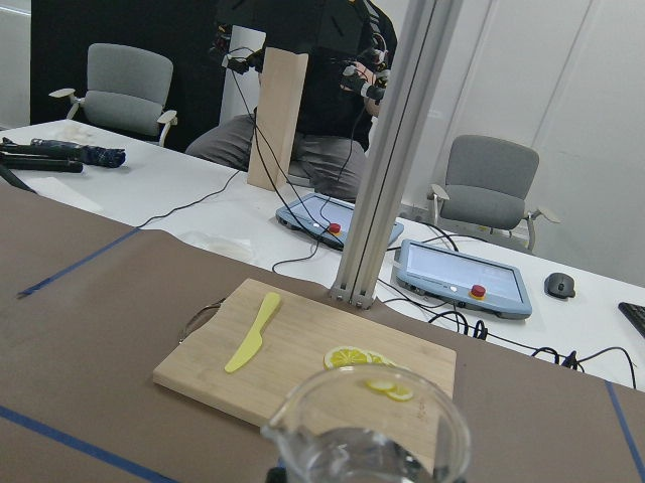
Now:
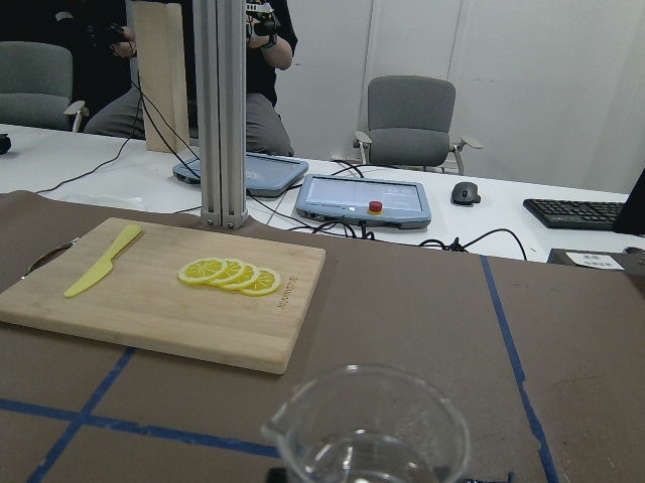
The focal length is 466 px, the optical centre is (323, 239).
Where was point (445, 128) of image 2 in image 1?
[523, 195]
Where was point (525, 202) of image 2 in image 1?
[621, 306]
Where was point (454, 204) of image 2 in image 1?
[548, 295]
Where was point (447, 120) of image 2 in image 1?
[526, 187]
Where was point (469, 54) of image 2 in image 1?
[558, 126]
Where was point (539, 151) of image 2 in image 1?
[613, 232]
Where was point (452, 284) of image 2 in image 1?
[582, 413]
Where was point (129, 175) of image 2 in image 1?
[234, 210]
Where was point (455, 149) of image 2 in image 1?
[528, 217]
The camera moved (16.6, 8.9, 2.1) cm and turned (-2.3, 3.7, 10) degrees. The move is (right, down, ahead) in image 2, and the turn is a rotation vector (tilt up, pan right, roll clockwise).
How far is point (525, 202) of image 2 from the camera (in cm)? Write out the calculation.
Same point in image 1: (621, 306)
Lens distortion: small
With the camera's turn undone = (621, 306) rotated by (2.3, -3.7, -10) degrees = (585, 237)
Disparity in x = 585 - 525 = 60 px
Pixels from centre = 585 - 323 = 262 px
Depth = (focal length * move right - pixels from centre * move ahead) / disparity = (466 * 16.6 - 262 * 2.1) / 60 = (7735.6 - 550.2) / 60 = 7185.4 / 60 = 119.8 cm
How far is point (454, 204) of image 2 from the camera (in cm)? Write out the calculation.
Same point in image 1: (548, 295)
Lens distortion: small
With the camera's turn undone = (548, 295) rotated by (2.3, -3.7, -10) degrees = (516, 239)
Disparity in x = 516 - 454 = 62 px
Pixels from centre = 516 - 323 = 193 px
Depth = (focal length * move right - pixels from centre * move ahead) / disparity = (466 * 16.6 - 193 * 2.1) / 62 = (7735.6 - 405.3) / 62 = 7330.3 / 62 = 118.2 cm
